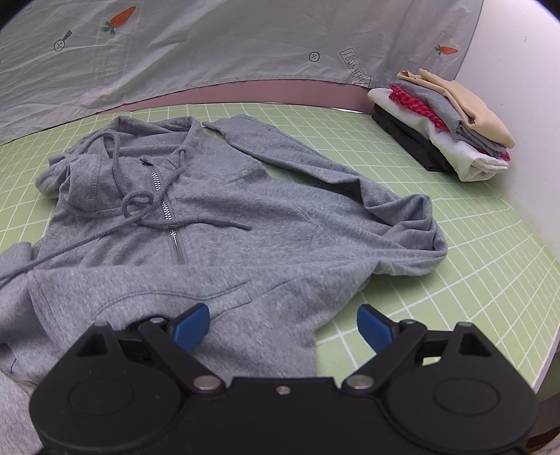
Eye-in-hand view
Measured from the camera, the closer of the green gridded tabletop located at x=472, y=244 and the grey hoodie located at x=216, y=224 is the grey hoodie.
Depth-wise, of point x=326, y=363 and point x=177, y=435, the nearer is point x=177, y=435.
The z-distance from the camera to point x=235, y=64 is 18.1 inches.
